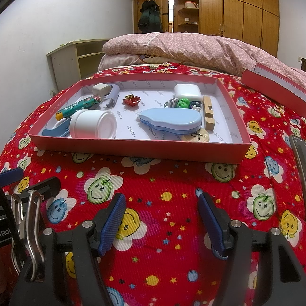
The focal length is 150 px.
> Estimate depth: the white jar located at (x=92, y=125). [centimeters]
13.3 centimeters
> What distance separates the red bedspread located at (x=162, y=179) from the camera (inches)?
5.3 inches
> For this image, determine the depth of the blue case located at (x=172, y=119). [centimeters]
15.2 centimeters
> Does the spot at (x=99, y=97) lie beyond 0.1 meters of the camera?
Yes
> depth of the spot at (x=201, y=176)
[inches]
5.3 inches
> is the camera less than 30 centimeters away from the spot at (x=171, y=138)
Yes
